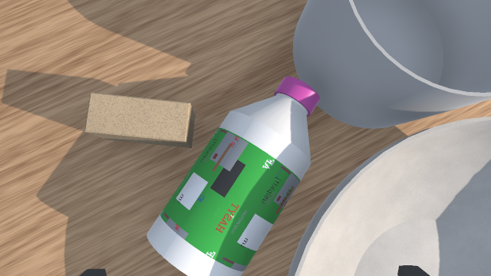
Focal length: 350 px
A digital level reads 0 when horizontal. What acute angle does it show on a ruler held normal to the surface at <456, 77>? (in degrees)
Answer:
Approximately 1 deg.
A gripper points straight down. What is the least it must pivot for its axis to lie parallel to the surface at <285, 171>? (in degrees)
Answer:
Approximately 59 deg.
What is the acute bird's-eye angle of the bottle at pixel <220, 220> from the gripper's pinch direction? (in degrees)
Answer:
Approximately 56 deg.
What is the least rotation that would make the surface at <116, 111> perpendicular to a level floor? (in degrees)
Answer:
Approximately 90 deg.
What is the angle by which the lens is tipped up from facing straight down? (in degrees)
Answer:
Approximately 8 deg.
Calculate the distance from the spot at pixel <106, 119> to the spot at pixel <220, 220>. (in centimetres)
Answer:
Approximately 9.7 cm.
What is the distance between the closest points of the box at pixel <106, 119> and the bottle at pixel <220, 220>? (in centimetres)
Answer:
Approximately 1.1 cm.
